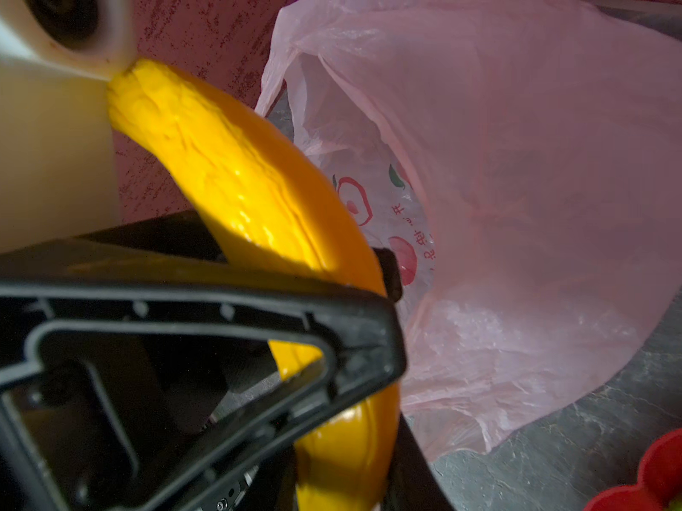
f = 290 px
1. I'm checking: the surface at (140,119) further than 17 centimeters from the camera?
No
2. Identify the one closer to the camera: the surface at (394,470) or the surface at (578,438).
The surface at (394,470)
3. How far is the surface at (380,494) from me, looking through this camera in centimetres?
6.4 centimeters
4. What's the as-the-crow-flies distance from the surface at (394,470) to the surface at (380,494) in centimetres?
0.5 centimeters
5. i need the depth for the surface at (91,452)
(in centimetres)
6.2 centimeters
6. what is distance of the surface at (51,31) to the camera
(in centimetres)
6.3 centimeters
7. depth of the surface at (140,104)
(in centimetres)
7.2 centimeters
